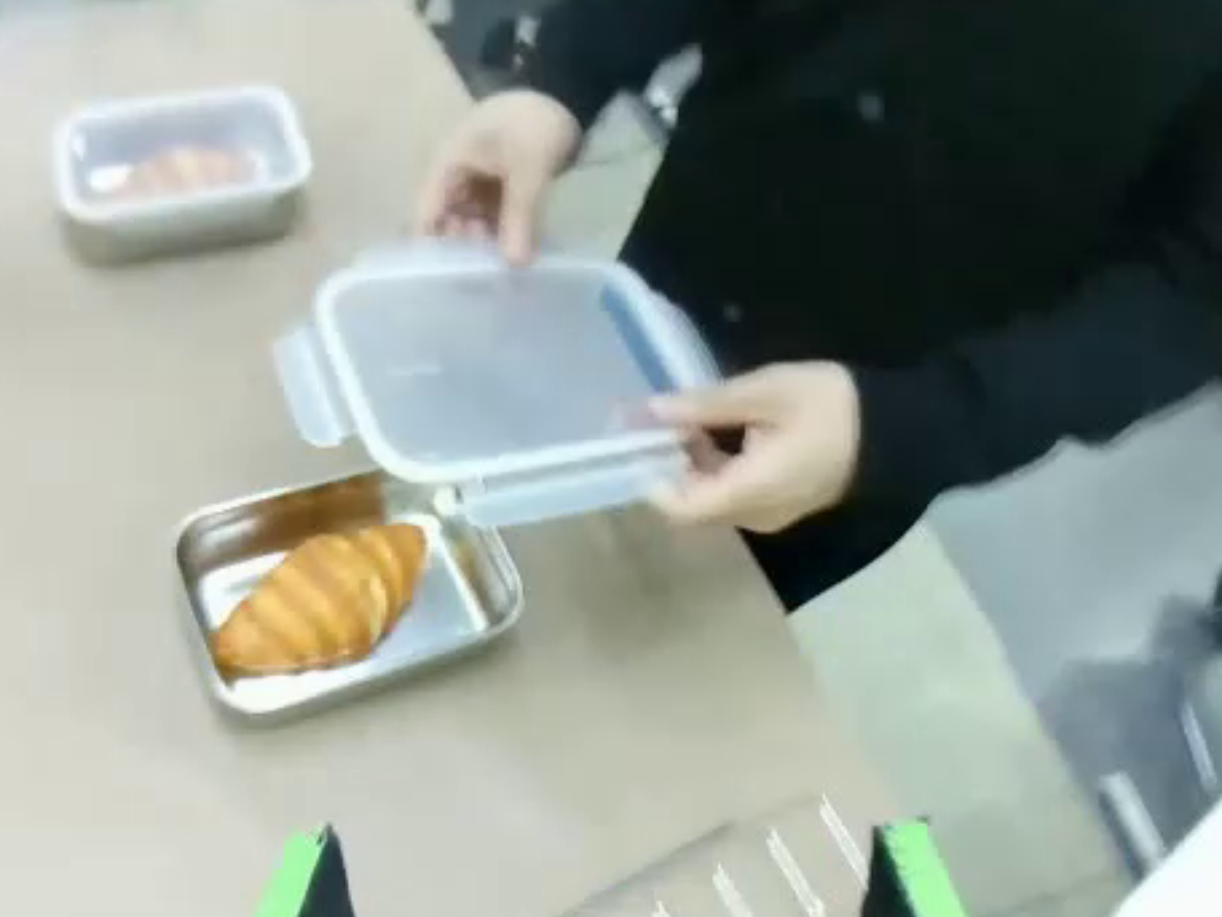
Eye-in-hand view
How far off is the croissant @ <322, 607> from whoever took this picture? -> 0.537 m
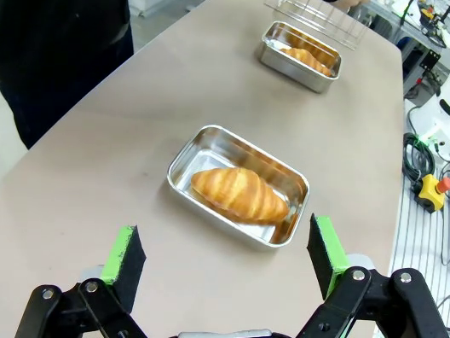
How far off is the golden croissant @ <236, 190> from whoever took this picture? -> 0.421 m
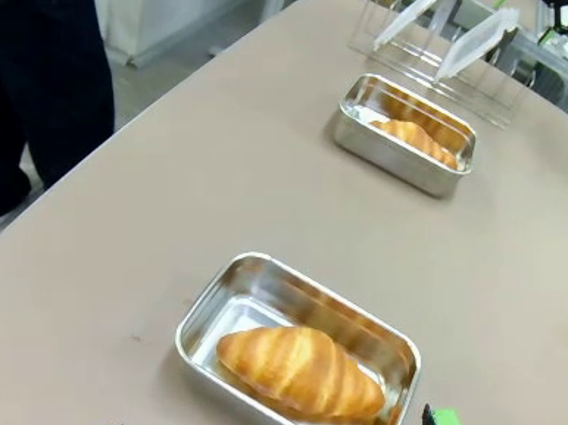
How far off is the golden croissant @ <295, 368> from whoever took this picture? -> 0.420 m
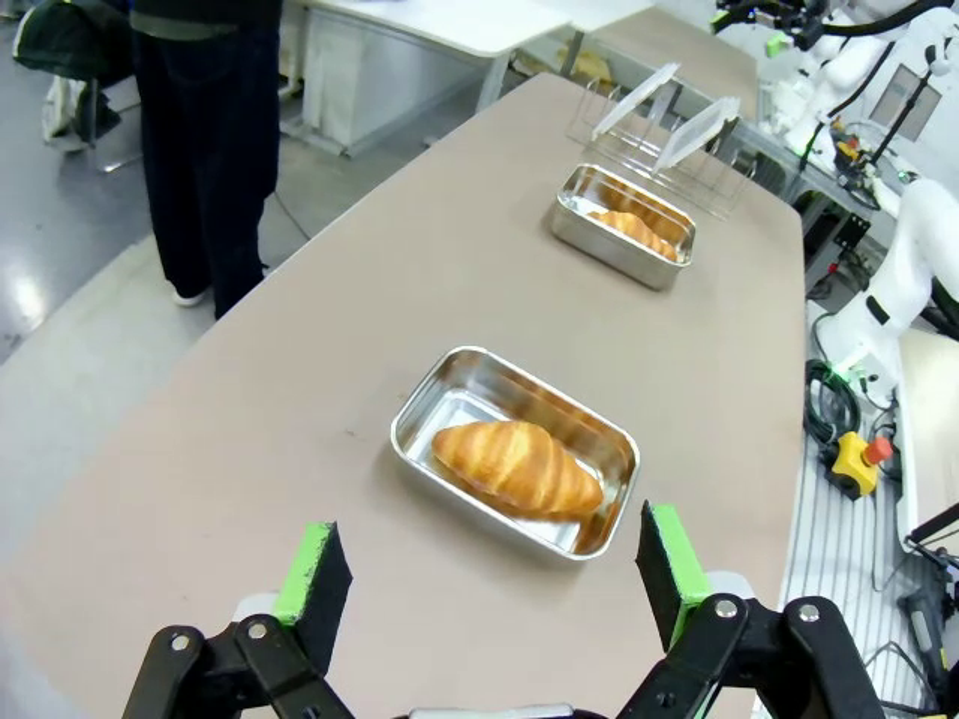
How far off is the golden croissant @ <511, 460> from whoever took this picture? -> 0.422 m
